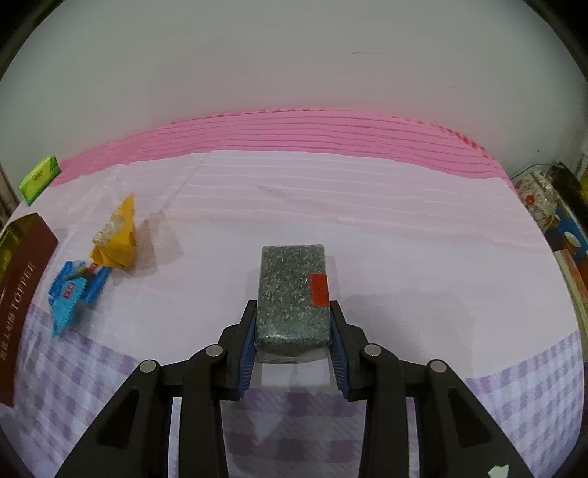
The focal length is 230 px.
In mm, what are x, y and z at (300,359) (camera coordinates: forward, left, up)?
(104, -4, -55)

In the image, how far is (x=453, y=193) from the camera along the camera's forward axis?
20.8 cm

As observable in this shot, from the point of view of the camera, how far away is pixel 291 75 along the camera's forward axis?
0.290m

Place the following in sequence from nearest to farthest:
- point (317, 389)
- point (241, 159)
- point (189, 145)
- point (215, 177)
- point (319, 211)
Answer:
point (317, 389)
point (319, 211)
point (215, 177)
point (241, 159)
point (189, 145)

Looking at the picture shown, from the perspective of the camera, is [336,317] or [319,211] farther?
[319,211]

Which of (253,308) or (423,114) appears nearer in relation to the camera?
(253,308)

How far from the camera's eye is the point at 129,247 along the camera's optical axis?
125 millimetres

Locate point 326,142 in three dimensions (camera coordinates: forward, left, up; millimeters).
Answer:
(265, -44, 136)

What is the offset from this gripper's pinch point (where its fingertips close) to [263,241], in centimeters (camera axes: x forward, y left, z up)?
(3.1, 2.2, 4.2)

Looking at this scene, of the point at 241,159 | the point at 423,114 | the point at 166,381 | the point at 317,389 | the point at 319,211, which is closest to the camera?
the point at 166,381

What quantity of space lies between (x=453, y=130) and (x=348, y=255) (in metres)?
0.402

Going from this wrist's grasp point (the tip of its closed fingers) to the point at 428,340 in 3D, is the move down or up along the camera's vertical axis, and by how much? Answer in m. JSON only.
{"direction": "down", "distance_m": 0.018}

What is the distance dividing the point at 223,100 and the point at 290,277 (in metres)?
0.367

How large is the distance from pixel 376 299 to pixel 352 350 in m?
0.060

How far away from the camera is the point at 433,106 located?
292mm

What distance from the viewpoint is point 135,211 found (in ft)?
0.613

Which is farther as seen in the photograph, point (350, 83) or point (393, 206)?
point (350, 83)

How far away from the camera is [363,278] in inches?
5.49

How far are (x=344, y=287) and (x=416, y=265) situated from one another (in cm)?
5.9

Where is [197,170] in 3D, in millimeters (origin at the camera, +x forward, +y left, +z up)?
(228, 107, 89)

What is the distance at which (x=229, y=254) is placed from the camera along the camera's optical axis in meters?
0.153

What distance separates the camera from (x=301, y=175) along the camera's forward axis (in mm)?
215

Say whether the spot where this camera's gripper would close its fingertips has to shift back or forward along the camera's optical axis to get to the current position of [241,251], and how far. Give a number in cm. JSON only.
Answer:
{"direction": "forward", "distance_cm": 2.5}

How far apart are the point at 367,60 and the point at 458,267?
33.8 centimetres

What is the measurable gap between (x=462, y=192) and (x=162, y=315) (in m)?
0.320

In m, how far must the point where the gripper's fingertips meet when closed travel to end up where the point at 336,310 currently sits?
0.034

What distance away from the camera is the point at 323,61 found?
10.55 inches
